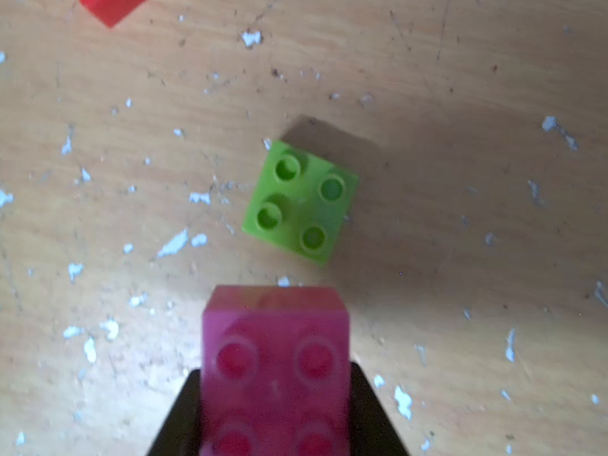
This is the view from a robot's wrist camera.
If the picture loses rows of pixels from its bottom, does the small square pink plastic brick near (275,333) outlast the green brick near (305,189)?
No.
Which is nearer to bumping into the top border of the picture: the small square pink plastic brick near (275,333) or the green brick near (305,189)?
The green brick.
